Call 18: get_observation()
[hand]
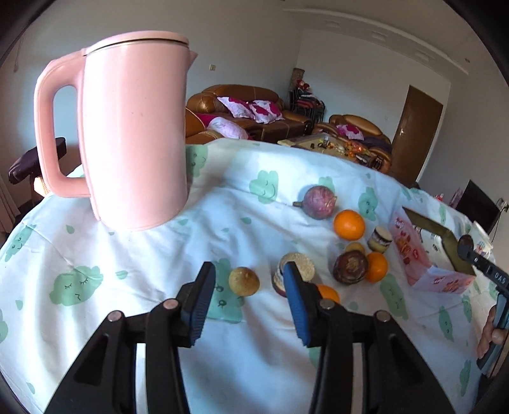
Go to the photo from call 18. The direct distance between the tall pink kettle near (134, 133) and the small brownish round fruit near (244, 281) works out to 166 mm.
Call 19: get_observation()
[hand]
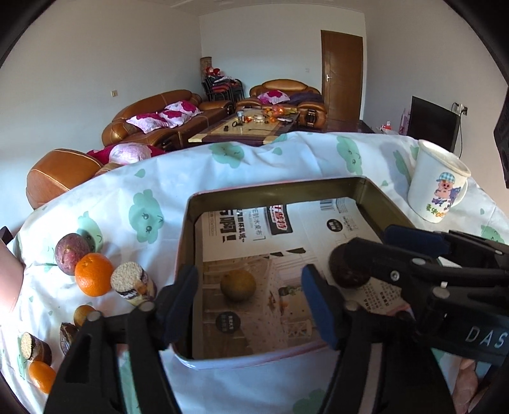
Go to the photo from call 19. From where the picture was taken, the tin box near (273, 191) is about 198 mm away.
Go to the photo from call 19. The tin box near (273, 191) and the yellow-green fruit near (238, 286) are 103 mm apart.
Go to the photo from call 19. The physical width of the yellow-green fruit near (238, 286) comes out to 28 mm.
